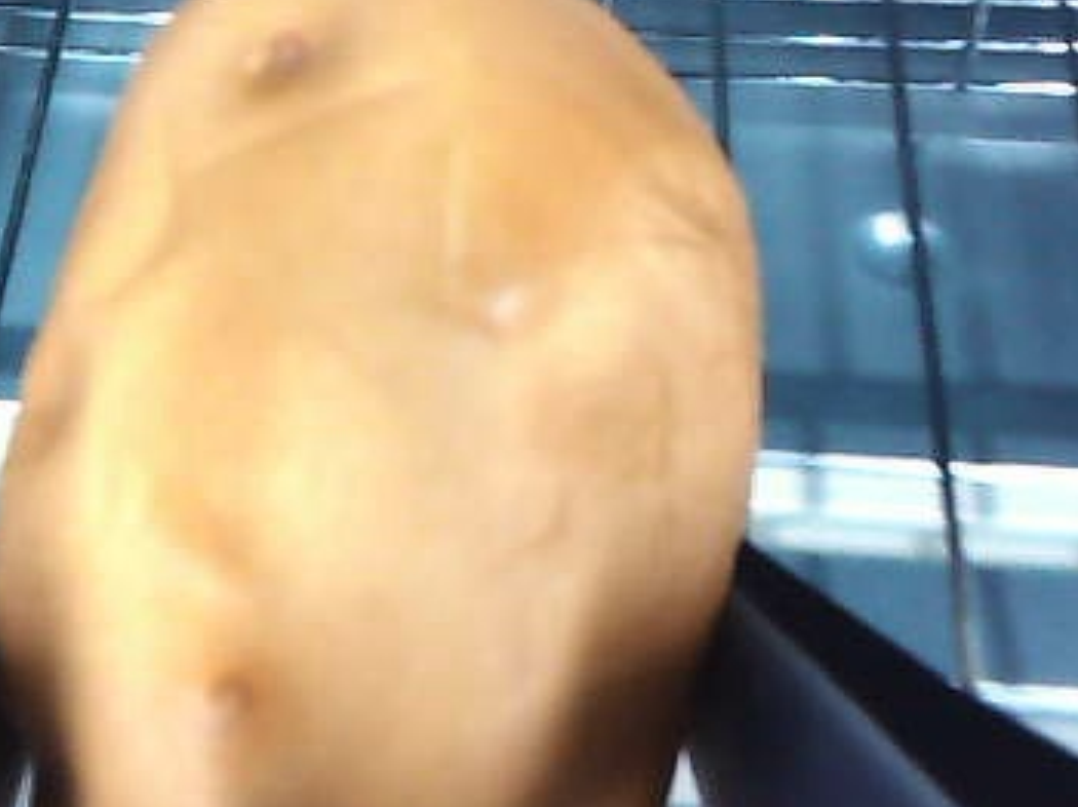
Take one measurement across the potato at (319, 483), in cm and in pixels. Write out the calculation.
Actual size ≈ 5.2 cm
Opposite edges: (22, 409), (728, 585)
Size in pixels = √((728 − 22)² + (585 − 409)²) = 728 px
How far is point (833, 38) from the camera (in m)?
0.257
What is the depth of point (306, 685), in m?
0.081
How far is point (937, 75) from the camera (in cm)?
25.3
